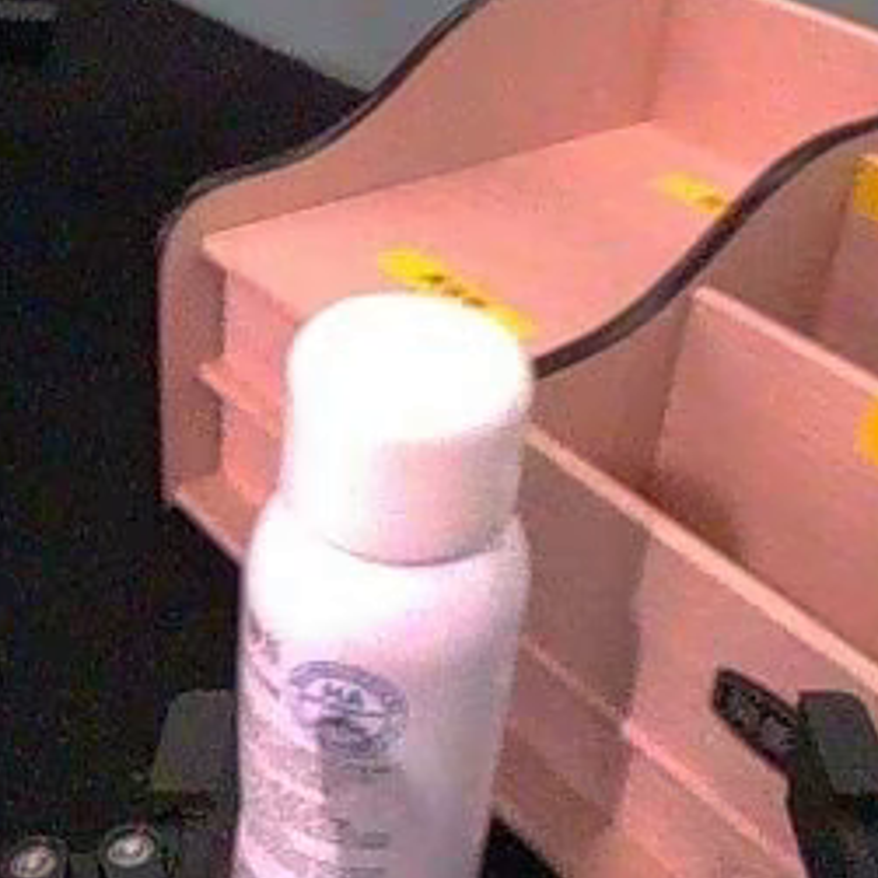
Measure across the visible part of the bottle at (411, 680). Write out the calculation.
Actual size ≈ 4.2 cm
Edges: (237, 667), (509, 688)
Size in the image = √((509 - 237)² + (688 - 667)²) = 273 px
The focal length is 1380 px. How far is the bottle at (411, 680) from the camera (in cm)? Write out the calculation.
Depth = focal length · actual size / size in the image = 1380 · 4.2 / 273 = 21.2 cm
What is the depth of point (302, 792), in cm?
21.3
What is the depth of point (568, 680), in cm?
28.5
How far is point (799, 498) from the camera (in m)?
0.300
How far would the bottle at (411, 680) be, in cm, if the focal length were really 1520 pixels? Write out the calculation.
Depth = focal length · actual size / size in the image = 1520 · 4.2 / 273 = 23.4 cm
